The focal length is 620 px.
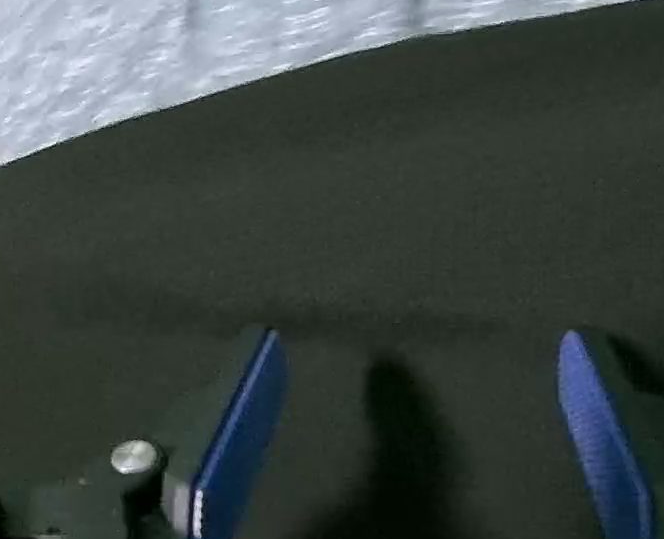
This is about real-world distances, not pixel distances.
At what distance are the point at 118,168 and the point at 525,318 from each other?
0.490ft

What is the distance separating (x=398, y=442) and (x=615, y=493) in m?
0.063

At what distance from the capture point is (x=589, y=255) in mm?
129

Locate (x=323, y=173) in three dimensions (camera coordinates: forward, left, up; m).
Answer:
(0.168, 0.002, 0.026)

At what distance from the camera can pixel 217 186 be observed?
0.184 metres

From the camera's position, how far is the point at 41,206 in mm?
221

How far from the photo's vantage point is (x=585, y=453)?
0.094 m

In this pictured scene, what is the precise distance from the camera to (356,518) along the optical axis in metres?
0.134

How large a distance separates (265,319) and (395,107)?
0.068 meters

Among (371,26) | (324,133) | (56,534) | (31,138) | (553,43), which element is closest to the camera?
(56,534)

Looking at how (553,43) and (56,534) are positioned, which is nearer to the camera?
(56,534)

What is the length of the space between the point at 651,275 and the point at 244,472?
0.093 meters

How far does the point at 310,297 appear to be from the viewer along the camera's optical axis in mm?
156

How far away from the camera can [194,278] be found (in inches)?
6.89

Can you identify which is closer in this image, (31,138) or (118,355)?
(118,355)

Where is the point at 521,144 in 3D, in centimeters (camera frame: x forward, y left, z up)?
(14.5, -4.7, 3.1)

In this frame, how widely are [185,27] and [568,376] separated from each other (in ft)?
0.737

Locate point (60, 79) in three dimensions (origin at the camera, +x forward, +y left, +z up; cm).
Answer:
(28.7, 14.4, 9.3)

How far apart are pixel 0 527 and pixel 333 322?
0.095 meters

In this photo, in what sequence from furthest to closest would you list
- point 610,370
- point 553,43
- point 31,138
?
point 31,138, point 553,43, point 610,370

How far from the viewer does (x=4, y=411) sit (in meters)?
0.195

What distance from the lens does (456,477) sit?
0.126 meters

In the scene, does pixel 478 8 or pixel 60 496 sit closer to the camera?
pixel 60 496
